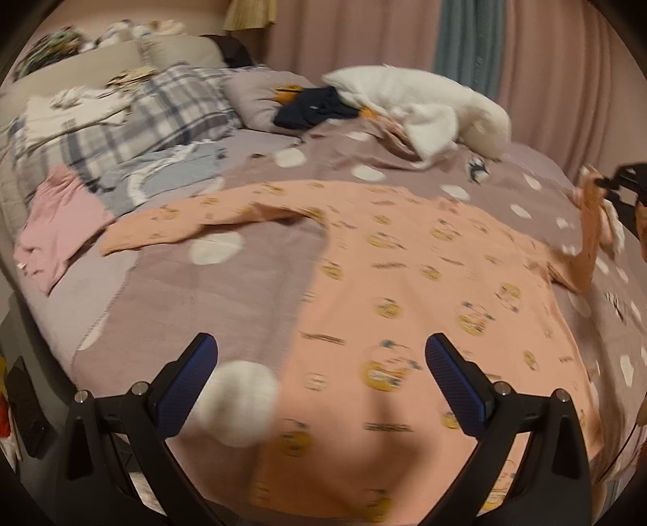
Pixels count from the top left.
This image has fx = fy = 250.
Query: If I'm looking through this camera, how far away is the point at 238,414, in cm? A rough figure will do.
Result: 14 centimetres
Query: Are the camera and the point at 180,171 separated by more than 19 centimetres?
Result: yes
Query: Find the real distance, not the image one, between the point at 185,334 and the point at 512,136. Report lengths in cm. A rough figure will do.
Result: 165 centimetres
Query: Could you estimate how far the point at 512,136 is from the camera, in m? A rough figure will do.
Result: 0.98 metres
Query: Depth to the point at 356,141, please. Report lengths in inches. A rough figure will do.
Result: 20 inches
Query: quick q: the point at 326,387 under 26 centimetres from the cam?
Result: yes
